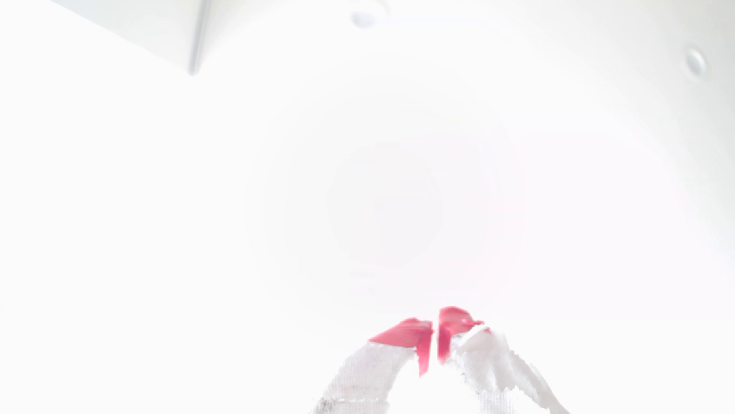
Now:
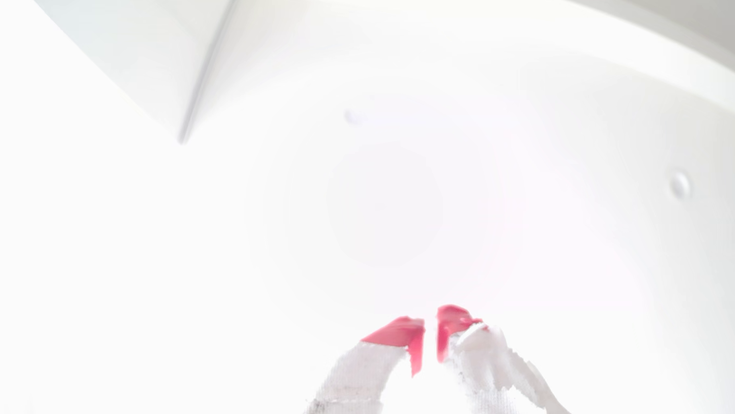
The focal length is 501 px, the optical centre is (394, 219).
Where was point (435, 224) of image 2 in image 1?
[438, 87]
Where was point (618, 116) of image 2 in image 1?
out of view
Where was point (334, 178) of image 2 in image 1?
[323, 57]
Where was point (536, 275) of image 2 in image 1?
[557, 131]
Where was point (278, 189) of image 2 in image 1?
[266, 80]
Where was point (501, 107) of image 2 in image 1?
out of view
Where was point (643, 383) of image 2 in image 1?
[688, 247]
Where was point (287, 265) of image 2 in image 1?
[287, 156]
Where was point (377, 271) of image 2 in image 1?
[383, 146]
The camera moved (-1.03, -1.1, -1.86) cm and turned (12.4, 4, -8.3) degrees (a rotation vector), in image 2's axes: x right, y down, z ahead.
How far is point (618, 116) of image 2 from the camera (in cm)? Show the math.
In image 1: out of view, so can't triangulate
Depth ≈ 24.4 cm
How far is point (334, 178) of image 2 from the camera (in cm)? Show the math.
In image 1: (323, 57)
Lens distortion: too large to triangulate
Depth ≈ 23.5 cm
